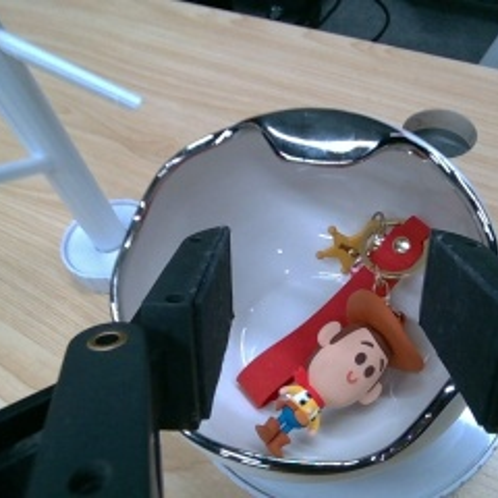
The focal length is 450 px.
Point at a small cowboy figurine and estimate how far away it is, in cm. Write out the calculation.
Position in the image: (368, 347)
Edges: (277, 403), (400, 322)
Span in the image = √((400 - 277)² + (403 - 322)²) = 147 px
Real span ≈ 5.7 cm
Depth = focal length · real span / span in the image = 450 · 5.7 / 147 = 17.4 cm
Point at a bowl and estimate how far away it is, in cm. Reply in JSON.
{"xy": [333, 150], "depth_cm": 14.5}
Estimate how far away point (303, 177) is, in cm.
21.0
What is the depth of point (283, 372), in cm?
18.1
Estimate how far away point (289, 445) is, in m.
0.161
